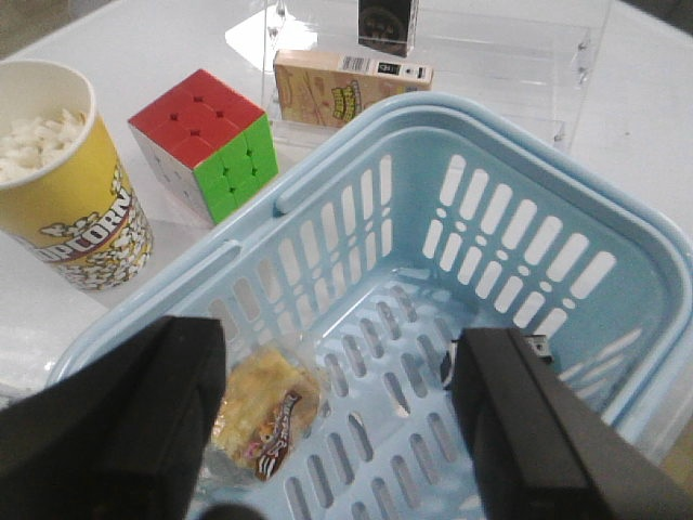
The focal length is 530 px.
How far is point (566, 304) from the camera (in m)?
0.379
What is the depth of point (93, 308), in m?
0.482
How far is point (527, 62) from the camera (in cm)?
64.6
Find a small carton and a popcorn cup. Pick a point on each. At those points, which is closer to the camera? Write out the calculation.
Small carton: pixel (347, 88), depth ≈ 53.0 cm
Popcorn cup: pixel (65, 184), depth ≈ 36.1 cm
Compare the depths: 36.1 < 53.0
Closer to the camera: popcorn cup
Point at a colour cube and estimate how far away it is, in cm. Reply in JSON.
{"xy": [211, 142], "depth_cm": 46.3}
